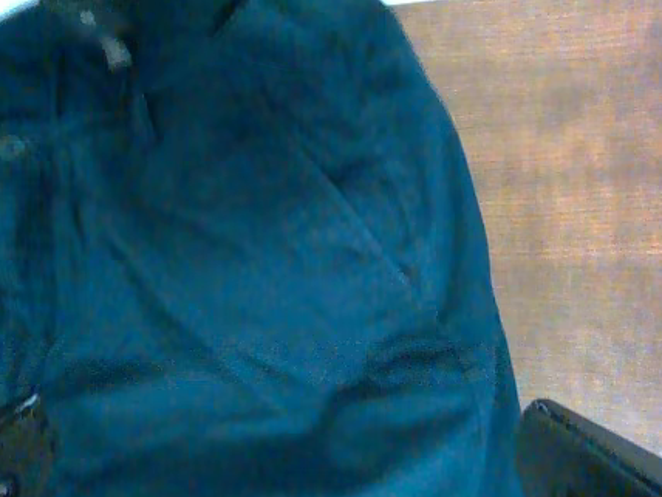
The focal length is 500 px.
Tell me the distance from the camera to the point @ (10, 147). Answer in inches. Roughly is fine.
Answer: The camera is 12 inches from the point @ (10, 147).
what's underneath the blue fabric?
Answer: the blue fabric is lying on a brown wood-grain surface.
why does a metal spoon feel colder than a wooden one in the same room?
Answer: metal conducts heat away from your hand faster than wood does.
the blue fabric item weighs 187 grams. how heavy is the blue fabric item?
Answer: 187 grams
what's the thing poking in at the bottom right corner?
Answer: a dark gripper finger
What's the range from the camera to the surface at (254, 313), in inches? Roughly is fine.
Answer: The surface at (254, 313) sits about 10 inches away.
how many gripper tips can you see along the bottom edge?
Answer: there are two, one in each bottom corner.
